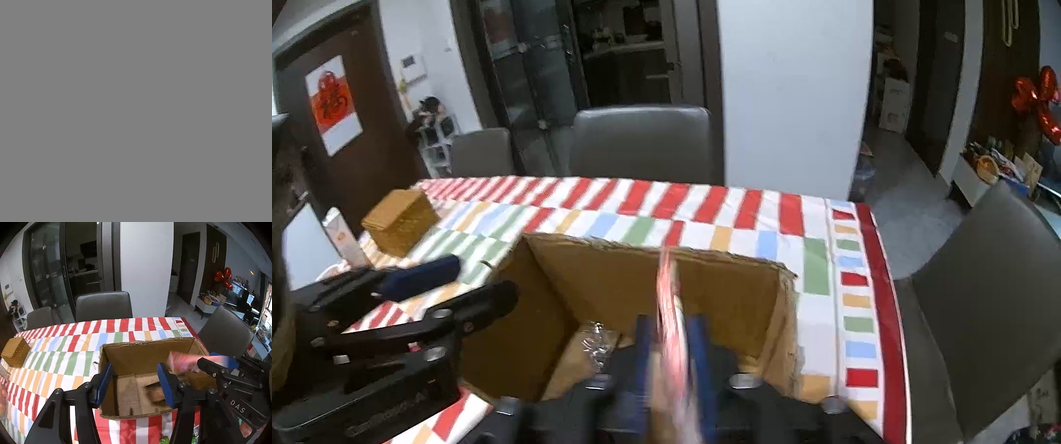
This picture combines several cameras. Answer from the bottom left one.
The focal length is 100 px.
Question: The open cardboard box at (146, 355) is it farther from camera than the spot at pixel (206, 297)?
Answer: no

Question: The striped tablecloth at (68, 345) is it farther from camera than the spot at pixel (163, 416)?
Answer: yes

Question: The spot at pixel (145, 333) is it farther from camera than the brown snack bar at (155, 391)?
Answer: yes

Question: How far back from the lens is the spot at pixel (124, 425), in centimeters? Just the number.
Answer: 20.4

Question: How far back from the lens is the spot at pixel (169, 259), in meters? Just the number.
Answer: 0.904

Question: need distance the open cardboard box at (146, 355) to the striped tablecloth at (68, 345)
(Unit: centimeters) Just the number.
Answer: 37.0

